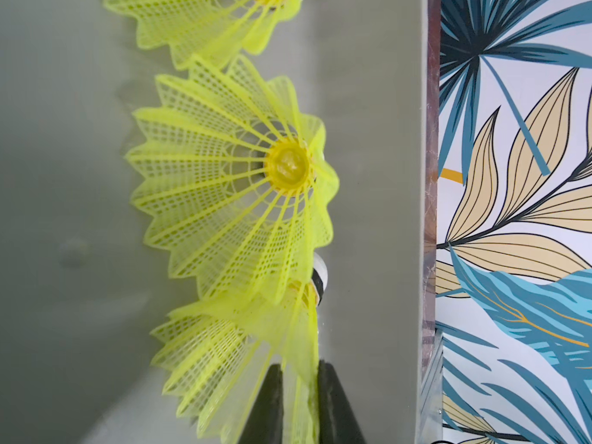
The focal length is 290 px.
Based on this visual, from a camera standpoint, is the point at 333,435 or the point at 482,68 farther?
the point at 482,68

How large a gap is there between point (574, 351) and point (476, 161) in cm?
31.2

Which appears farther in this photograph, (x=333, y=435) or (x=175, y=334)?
(x=175, y=334)

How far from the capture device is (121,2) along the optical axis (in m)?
0.08

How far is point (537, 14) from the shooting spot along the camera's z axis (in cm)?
38.6

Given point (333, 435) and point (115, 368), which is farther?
point (115, 368)

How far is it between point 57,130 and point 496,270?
1.918ft

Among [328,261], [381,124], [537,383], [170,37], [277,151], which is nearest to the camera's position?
[170,37]

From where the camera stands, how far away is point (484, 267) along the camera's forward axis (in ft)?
1.63

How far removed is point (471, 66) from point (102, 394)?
1.840 ft

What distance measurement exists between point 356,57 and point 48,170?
130mm

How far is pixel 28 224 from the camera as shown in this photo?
7.2 centimetres

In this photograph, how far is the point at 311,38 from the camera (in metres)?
0.15

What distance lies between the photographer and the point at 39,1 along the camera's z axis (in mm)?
69

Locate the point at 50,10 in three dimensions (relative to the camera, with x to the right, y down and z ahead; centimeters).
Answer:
(-6.1, -4.9, 7.1)

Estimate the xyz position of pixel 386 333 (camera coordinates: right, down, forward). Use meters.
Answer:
(0.050, 0.057, 0.162)

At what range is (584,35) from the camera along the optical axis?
1.194ft

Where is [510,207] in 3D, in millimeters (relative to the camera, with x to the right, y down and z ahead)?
(341, -23, 454)

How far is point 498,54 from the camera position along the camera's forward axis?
421 mm

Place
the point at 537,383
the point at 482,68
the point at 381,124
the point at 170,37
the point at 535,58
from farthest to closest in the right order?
1. the point at 537,383
2. the point at 482,68
3. the point at 535,58
4. the point at 381,124
5. the point at 170,37

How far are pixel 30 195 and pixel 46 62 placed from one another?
0.103 feet

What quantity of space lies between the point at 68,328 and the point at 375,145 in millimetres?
137

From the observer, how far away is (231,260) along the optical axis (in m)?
0.11
